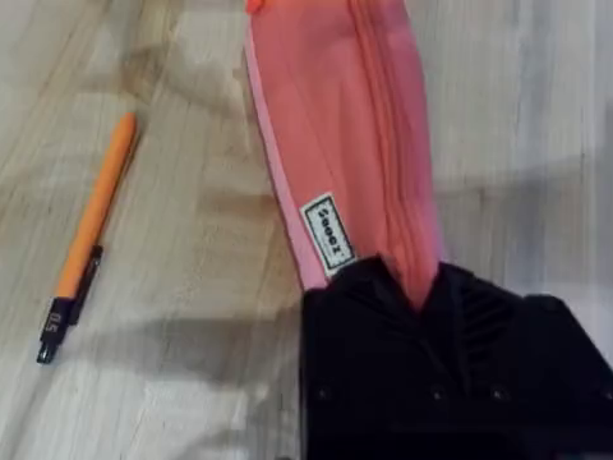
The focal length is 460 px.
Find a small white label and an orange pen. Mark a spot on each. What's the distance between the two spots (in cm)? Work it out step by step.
Small white label: at (321, 215), depth ≈ 22.5 cm
Orange pen: at (84, 254), depth ≈ 24.7 cm
Offset across the image ≈ 12.6 cm
Depth offset = 24.7 − 22.5 = 2.2 cm
Total distance = √(offset across the image² + depth offset²) = √(12.6² + 2.2²) = 12.8 cm
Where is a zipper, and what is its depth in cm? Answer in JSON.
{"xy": [391, 125], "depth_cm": 20.3}
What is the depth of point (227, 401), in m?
0.237
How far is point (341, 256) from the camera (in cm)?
22.4
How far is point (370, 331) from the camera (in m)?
0.140
